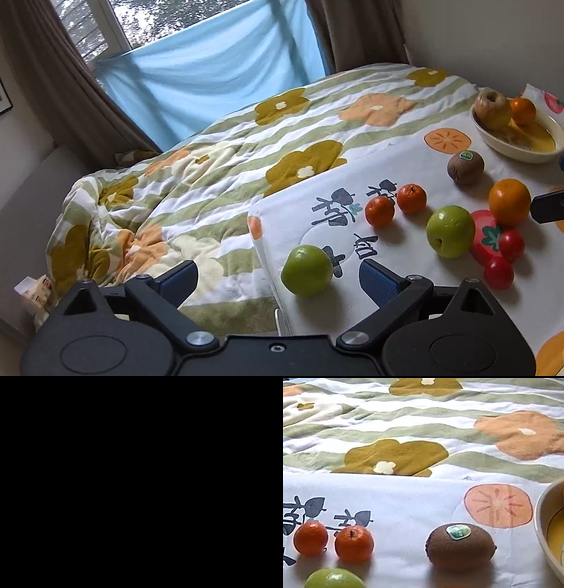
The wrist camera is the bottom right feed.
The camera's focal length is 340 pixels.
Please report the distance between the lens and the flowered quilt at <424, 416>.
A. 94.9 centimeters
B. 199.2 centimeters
A
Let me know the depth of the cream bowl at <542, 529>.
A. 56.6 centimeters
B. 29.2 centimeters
B
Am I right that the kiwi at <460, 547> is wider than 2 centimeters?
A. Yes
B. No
A
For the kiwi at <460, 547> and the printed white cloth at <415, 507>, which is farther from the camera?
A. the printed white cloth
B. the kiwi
A
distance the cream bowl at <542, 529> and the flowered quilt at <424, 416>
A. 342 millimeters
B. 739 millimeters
B
